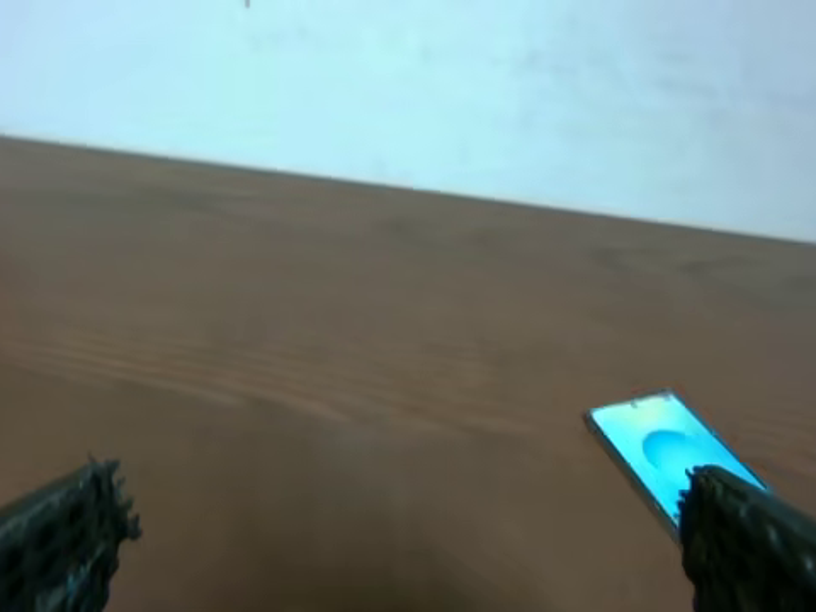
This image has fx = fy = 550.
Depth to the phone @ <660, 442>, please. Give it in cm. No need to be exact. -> about 32 cm
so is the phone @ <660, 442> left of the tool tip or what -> no
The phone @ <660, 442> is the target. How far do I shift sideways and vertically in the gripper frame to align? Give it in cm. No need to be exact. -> 16 cm to the right, 14 cm down
